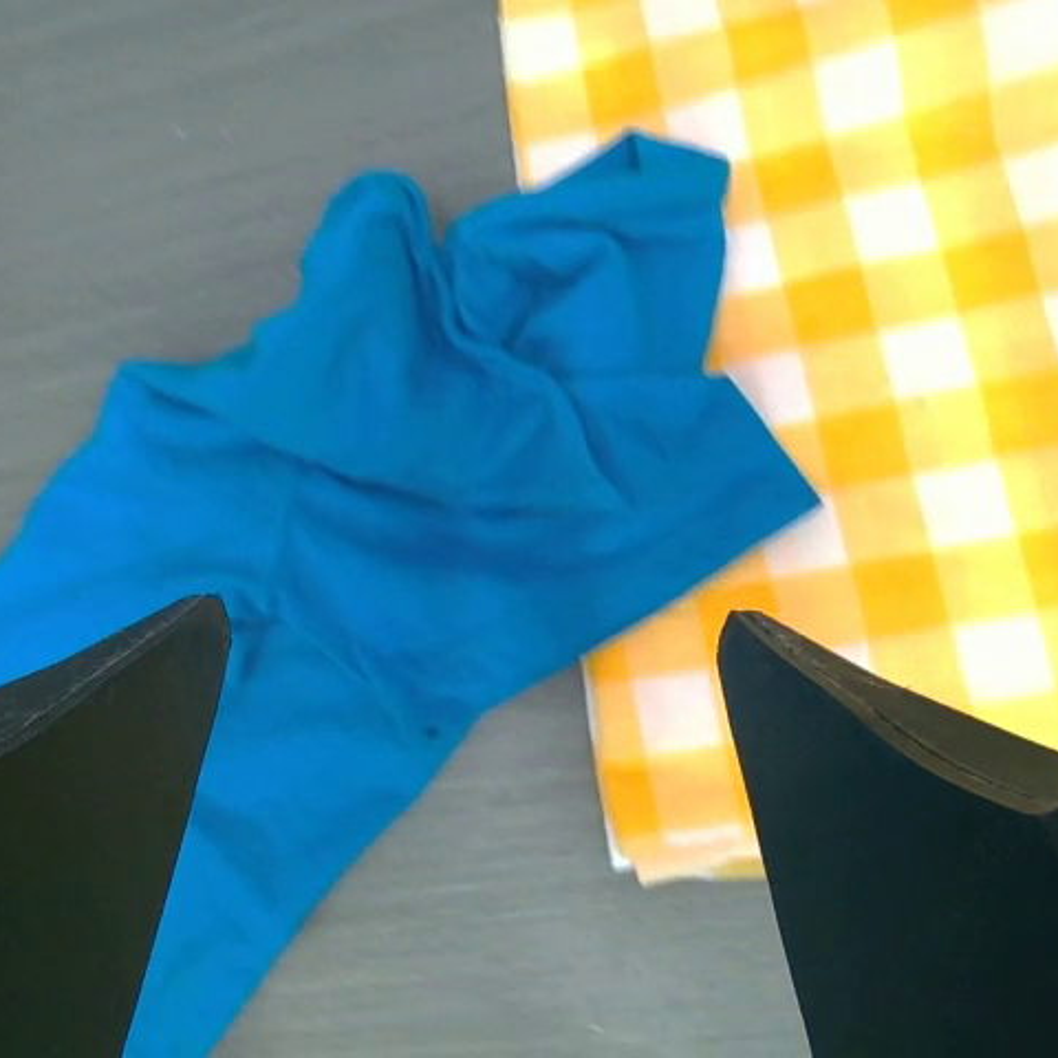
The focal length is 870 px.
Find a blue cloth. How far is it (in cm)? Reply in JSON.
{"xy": [472, 457], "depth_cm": 30.2}
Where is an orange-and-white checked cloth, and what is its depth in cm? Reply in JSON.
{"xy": [953, 325], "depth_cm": 28.7}
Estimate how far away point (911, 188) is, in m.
0.295
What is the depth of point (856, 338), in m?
0.293
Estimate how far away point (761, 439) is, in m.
0.289
